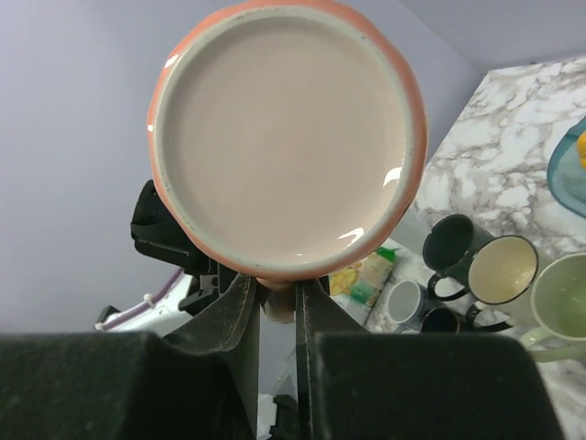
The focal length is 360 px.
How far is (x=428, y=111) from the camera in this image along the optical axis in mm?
811

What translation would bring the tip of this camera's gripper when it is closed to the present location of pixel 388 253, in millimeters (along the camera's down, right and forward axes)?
(42, 189, 557)

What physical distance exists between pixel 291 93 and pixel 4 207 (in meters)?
0.800

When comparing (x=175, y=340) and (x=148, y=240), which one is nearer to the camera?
(x=175, y=340)

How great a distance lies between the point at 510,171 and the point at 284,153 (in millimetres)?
611

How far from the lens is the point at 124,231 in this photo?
0.731m

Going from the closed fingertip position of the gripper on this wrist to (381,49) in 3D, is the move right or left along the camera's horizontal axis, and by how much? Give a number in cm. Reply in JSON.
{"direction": "right", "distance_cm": 2.8}

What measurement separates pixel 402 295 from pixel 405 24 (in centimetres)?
56.4

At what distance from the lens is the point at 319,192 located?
0.100 meters

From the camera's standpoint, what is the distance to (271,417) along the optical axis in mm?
577

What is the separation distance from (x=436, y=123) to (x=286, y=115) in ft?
2.690

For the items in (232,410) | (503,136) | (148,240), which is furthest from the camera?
(503,136)

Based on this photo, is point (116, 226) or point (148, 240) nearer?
point (148, 240)

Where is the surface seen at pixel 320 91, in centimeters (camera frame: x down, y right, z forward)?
(-3.5, 0.7, 9.6)

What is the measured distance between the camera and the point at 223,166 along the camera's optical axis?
0.100 meters

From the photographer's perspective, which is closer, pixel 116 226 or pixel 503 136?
pixel 503 136

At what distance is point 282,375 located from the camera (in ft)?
3.027

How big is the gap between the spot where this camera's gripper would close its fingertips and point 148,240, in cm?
20.0

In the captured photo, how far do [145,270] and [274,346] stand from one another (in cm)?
37.6

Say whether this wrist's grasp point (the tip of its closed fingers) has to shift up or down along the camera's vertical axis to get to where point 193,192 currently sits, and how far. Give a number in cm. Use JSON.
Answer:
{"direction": "up", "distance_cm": 2.8}

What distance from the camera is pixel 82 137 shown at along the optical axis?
670 mm

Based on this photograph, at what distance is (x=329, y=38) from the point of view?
93 millimetres

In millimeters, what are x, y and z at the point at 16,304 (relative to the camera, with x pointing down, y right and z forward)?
(169, -570, 727)

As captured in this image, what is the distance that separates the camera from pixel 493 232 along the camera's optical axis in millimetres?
562

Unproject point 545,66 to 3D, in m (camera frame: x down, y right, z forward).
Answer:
(-0.276, 0.444, 0.632)

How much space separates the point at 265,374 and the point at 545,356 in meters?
0.707

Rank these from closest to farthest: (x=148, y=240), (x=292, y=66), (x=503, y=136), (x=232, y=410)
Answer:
(x=232, y=410), (x=292, y=66), (x=148, y=240), (x=503, y=136)
